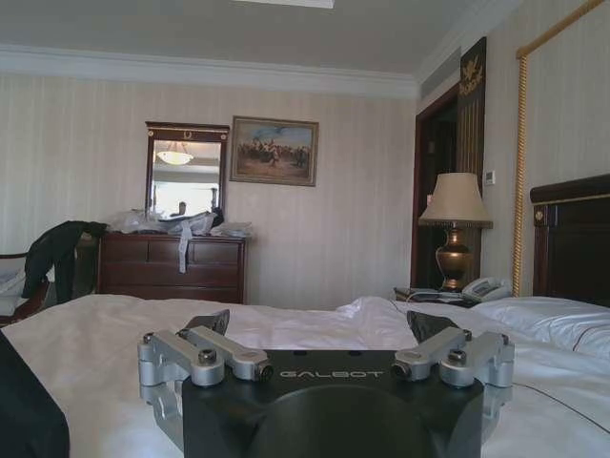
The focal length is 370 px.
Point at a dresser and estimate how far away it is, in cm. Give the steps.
Location: (138, 264)
Edges: (98, 264), (243, 270)
Apparent size = sqrt((243 - 98)**2 + (270 - 264)**2) = 145 px
Physical size ~ 115.9 cm
Distance from the camera = focal length * physical size / apparent size = 370 * 115.9 / 145 = 295.7 cm
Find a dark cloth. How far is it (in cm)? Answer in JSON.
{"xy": [53, 247], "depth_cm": 259.2}
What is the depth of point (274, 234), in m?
3.569
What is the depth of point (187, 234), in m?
2.979
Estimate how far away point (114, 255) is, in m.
2.965
